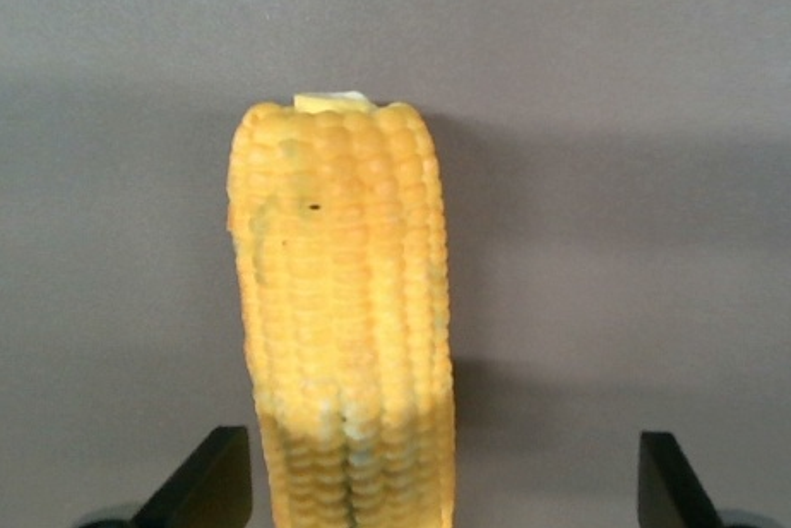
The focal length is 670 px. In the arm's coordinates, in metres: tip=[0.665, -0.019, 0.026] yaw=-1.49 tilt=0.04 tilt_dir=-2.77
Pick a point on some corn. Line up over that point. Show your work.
Corn: pixel (343, 359)
Where the gripper would land: (450, 446)
Error right in the picture ≈ -0.022 m
Error up in the picture ≈ 0.030 m
Picture right, in the arm's axes = (cos(yaw), sin(yaw)) = (cos(-1.49), sin(-1.49)) = (0.081, -0.997)
Picture up, in the arm's axes = (-sin(yaw), cos(yaw)) = (0.997, 0.081)
Move = error right × picture right + error up × picture up = -0.022 × (0.081, -0.997) + 0.030 × (0.997, 0.081) = (0.028, 0.024) m
New position = tip + move = (0.665, -0.019) + (0.028, 0.024) = (0.693, 0.005) m
Distance to move = √(0.028² + 0.024²) = 0.037 m
Lined up to begin with (within 0.02 m)? 0.037 ≥ 0.02, so no
